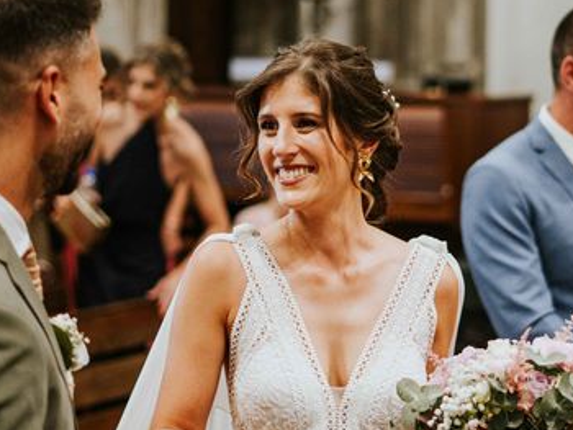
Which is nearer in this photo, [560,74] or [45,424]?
[45,424]

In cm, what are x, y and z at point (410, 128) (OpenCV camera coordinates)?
(86, -60, 1016)

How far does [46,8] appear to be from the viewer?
1817mm

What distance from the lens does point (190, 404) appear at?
262 cm

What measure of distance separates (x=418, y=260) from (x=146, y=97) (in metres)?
3.33

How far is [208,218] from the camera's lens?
6.01m

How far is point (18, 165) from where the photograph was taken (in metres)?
1.82

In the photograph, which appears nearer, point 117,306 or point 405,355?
point 405,355

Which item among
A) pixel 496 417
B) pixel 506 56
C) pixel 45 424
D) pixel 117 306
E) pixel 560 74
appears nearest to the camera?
pixel 45 424

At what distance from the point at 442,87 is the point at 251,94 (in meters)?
10.4

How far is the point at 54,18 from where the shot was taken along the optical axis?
182cm

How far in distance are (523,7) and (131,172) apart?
24.0 feet

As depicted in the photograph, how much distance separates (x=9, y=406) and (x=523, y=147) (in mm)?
2021

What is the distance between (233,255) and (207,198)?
3.34m

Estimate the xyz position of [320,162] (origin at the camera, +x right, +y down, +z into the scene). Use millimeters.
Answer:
(62, -97, 2707)

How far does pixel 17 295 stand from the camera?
173 cm

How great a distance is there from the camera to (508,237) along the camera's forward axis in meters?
3.33

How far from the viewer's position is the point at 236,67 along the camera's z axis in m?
13.1

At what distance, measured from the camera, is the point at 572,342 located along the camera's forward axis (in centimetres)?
278

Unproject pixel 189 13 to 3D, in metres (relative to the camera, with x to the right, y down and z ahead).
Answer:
(-0.89, -1.84, 13.40)

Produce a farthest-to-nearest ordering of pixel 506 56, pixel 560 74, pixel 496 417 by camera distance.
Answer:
pixel 506 56 → pixel 560 74 → pixel 496 417

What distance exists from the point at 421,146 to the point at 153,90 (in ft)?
14.4

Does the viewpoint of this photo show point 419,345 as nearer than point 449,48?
Yes
